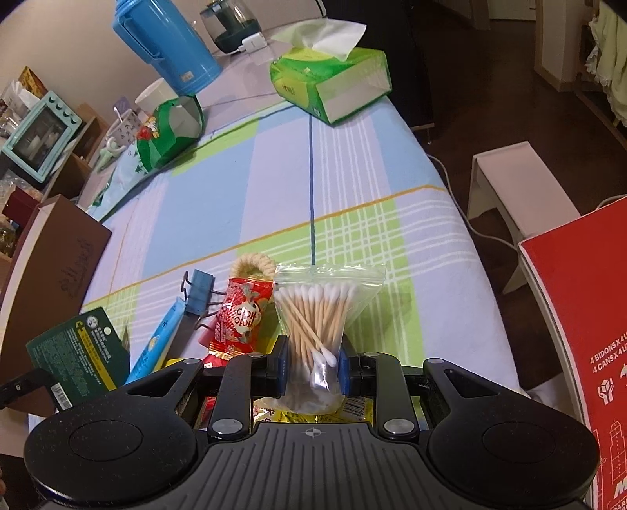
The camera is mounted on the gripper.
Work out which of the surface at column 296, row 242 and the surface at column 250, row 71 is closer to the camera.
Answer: surface at column 296, row 242
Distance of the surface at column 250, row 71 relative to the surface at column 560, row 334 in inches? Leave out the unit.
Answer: 26.0
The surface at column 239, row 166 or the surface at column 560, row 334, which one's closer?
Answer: surface at column 560, row 334
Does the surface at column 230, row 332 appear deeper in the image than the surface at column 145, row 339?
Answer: No.
